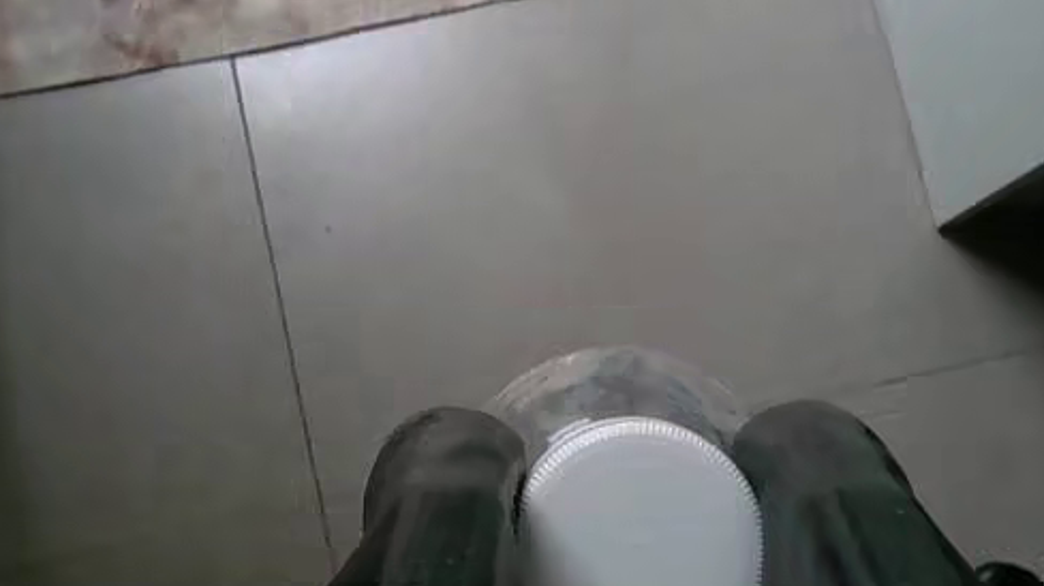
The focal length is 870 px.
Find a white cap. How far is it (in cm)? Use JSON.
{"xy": [638, 512], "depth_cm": 9.0}
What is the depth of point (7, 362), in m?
0.66
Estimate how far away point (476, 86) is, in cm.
67.0
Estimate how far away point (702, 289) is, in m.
0.67
